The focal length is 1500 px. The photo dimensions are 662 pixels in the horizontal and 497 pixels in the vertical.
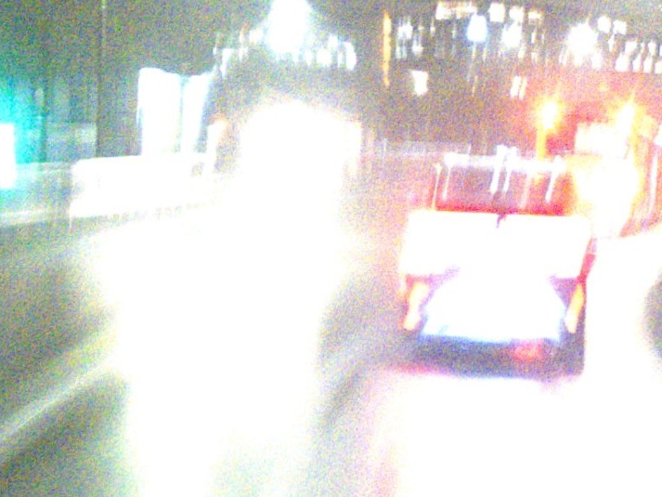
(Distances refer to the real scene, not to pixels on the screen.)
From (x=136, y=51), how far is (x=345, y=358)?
4031 centimetres

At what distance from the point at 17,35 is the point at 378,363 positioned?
27821 mm

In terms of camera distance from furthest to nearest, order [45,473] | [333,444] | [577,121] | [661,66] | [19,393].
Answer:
[577,121]
[661,66]
[19,393]
[333,444]
[45,473]

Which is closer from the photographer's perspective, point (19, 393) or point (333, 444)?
point (333, 444)

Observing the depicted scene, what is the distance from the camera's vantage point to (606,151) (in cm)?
3635

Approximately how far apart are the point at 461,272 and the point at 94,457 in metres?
5.15

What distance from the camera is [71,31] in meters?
38.6

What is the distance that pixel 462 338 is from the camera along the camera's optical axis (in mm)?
12472

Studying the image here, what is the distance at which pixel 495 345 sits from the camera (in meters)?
12.4

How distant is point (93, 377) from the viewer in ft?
35.7

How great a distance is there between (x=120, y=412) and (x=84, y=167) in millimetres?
50554

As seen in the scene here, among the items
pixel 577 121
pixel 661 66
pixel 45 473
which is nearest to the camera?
pixel 45 473

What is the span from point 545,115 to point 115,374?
2677cm

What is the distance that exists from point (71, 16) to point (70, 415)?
30560 mm

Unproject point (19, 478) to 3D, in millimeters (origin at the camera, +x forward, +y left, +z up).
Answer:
(7786, 1579, -1108)

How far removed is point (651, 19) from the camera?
21.1m

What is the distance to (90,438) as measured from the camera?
27.7ft

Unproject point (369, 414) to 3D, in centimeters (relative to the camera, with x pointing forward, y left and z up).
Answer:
(971, -26, -101)

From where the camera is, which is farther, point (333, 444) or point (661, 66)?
point (661, 66)

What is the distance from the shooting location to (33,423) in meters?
9.20

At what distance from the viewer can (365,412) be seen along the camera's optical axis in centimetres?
966

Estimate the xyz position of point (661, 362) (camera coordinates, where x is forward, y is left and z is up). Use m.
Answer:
(12.37, -2.74, -0.90)
